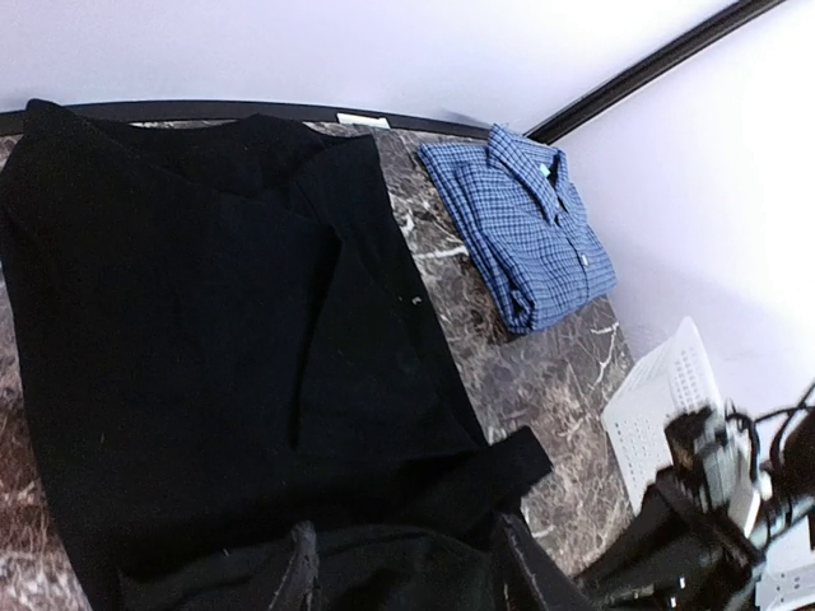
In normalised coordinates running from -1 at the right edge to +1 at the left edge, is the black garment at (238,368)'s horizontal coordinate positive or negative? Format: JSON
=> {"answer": "positive"}
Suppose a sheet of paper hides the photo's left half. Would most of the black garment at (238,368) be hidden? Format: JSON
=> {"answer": "yes"}
